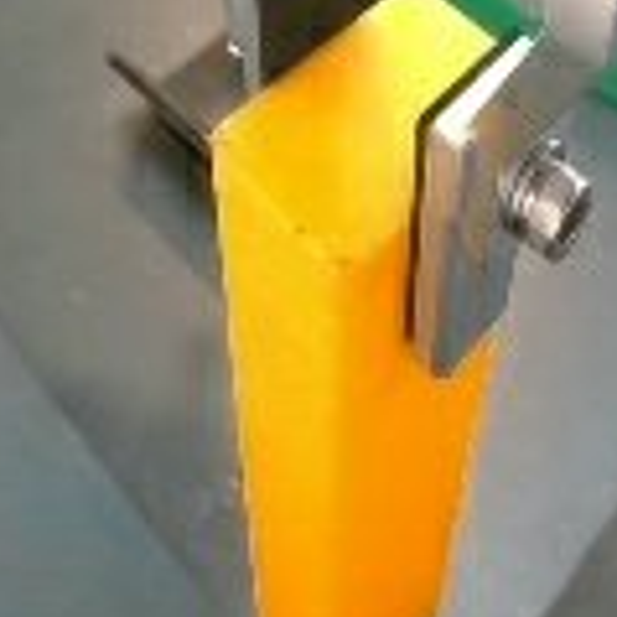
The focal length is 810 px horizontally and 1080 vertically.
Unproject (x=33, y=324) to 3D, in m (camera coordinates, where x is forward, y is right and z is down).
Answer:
(0.423, -0.141, 0.007)

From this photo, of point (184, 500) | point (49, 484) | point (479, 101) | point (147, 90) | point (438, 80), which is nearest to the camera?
point (479, 101)

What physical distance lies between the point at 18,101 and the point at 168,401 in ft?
0.687

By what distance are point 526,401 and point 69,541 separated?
213mm

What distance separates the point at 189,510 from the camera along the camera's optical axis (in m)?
0.363

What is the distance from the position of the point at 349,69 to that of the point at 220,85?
1.229 ft

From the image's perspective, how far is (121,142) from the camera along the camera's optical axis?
0.491 m

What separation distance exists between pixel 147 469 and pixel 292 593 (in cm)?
19.4

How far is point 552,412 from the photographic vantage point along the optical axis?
37.9cm

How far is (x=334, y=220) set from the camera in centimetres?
12.1

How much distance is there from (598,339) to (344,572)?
26.4 centimetres

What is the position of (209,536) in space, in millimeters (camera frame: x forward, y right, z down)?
(355, -44, 76)

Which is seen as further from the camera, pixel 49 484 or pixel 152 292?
pixel 152 292

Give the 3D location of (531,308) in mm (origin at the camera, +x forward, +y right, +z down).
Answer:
(412, 114, 0)

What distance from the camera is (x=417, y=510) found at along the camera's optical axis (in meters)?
0.188

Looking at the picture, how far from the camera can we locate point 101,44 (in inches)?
21.24

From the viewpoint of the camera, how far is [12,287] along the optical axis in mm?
436

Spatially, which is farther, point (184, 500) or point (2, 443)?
point (184, 500)

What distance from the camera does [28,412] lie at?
36.3cm

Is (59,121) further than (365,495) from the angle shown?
Yes

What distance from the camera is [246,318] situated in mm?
147

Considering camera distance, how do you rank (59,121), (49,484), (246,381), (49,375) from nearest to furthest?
(246,381)
(49,484)
(49,375)
(59,121)

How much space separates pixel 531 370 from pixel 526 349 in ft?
0.034
